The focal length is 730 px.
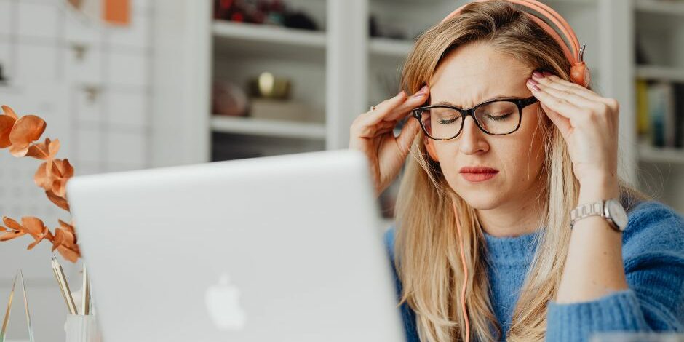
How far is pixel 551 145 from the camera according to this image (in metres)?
1.31

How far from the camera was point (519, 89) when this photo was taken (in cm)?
128

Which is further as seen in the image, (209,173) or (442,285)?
(442,285)

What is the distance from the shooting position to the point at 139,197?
75 centimetres

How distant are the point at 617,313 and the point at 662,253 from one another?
0.24 metres

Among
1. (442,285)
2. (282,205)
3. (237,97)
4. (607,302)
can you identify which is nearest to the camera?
(282,205)

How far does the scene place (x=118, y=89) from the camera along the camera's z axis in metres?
2.71

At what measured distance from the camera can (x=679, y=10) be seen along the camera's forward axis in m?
3.18

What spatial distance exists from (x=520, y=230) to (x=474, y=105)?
31 cm

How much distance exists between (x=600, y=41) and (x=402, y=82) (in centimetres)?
183

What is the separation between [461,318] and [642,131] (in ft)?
6.68

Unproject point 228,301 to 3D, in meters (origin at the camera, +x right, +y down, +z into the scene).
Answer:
(-0.11, 0.13, 0.73)

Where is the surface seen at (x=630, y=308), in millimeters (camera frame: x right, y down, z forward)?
(380, 182, 966)

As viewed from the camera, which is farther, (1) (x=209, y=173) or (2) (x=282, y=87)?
(2) (x=282, y=87)

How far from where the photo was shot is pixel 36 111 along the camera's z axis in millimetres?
2549

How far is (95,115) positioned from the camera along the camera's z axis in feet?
8.77

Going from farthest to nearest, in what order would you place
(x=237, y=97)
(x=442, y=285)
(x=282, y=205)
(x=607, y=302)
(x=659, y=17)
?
(x=659, y=17), (x=237, y=97), (x=442, y=285), (x=607, y=302), (x=282, y=205)

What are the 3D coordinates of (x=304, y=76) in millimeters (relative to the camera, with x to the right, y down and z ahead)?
(-152, -383, 2982)

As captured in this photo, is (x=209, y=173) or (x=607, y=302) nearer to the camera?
(x=209, y=173)

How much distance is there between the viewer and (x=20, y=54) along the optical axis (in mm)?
2582

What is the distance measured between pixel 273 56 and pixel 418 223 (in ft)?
5.17

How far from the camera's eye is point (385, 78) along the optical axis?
302 centimetres

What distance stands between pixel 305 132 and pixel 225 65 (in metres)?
0.44
